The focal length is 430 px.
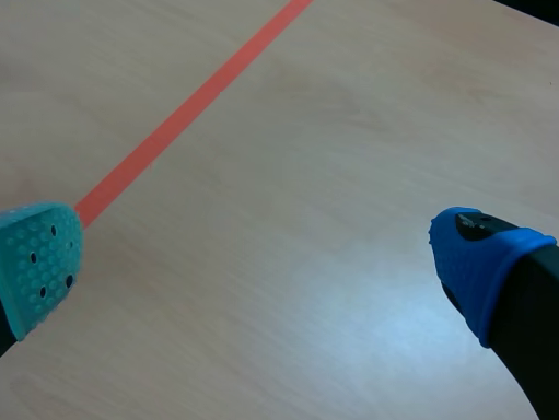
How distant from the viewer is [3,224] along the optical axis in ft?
0.300

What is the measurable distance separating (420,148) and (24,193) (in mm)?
337

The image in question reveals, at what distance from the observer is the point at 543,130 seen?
42.1 cm

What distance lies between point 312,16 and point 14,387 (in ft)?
1.448

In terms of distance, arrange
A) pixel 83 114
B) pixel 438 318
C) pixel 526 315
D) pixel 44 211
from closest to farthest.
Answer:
pixel 526 315
pixel 44 211
pixel 438 318
pixel 83 114

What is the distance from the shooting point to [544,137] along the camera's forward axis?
1.366ft

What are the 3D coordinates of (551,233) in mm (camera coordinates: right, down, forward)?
(235, 20, 357)

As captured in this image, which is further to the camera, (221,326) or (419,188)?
(419,188)

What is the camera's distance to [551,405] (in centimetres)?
7.3

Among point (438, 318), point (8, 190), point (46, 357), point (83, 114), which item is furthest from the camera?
point (83, 114)

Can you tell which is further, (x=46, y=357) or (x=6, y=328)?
(x=46, y=357)

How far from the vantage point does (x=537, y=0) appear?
68.2 cm

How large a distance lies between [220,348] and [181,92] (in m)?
0.241

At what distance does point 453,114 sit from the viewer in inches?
16.62

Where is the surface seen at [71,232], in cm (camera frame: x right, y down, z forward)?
(-5.4, 0.6, 11.3)

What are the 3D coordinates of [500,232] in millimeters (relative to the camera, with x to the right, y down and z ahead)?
(45, 5, 86)

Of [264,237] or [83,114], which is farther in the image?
[83,114]

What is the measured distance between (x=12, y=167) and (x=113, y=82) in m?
0.118

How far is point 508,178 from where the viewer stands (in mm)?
385

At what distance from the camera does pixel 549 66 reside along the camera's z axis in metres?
0.477

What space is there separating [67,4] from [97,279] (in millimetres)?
321

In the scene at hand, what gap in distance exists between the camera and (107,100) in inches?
15.47

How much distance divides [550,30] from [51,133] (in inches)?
22.54
